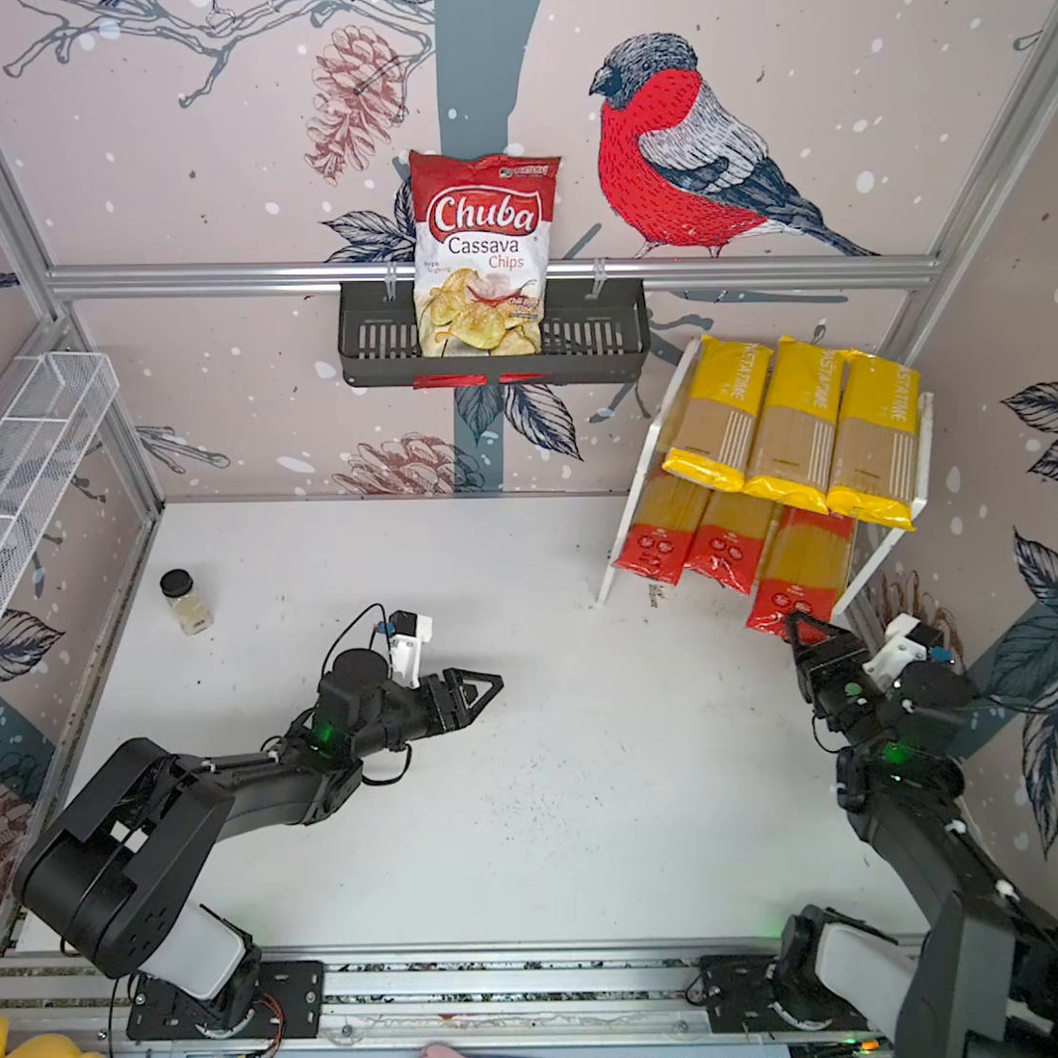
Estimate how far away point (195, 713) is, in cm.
98.2
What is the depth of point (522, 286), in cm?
88.0
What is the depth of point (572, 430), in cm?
119.4
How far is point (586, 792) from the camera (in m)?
0.90
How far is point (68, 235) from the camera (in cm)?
92.7
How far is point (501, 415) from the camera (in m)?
1.17
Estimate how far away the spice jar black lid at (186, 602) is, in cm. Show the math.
Physical size ≈ 11.1 cm
Edges: (167, 570), (204, 633)
Size in the image = √((204 − 167)² + (633 − 570)²) = 73 px
Focal length ≈ 700 px
Distance = focal length × physical size ÷ size in the image = 700 × 11.1 ÷ 73 = 106.4 cm
